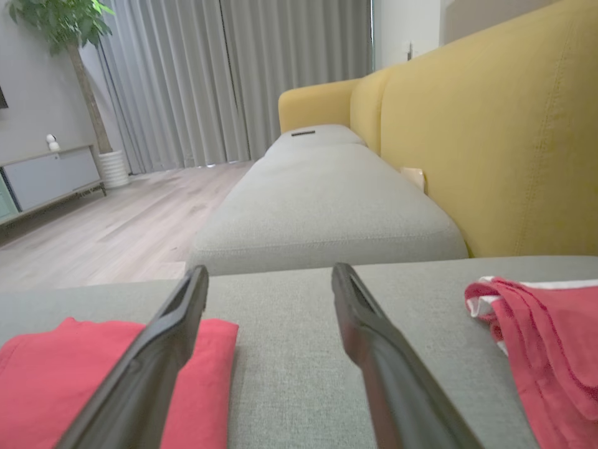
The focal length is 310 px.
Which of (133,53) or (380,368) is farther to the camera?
(133,53)

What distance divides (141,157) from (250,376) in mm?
4224

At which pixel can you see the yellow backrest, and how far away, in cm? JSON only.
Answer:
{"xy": [521, 144], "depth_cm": 48.6}

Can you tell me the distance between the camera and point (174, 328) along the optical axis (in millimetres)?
73

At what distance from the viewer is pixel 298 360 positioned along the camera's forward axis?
243mm

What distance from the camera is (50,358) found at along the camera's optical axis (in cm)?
21.1

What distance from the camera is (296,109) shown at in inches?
110.47

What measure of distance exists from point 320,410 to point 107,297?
0.33 meters

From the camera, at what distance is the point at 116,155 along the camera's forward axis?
121.24 inches

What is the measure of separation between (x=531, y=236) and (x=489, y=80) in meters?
0.27

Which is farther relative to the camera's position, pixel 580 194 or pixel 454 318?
pixel 580 194

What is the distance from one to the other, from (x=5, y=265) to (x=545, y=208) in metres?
2.21

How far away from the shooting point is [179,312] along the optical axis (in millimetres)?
79

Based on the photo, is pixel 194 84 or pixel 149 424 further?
pixel 194 84

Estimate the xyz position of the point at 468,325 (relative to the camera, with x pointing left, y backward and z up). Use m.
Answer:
(-0.147, -0.274, -0.088)

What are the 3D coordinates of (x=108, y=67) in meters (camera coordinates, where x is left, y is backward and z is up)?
(2.228, -3.465, 1.842)

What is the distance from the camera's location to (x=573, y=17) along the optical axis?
432 millimetres

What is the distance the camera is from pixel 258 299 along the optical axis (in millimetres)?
340
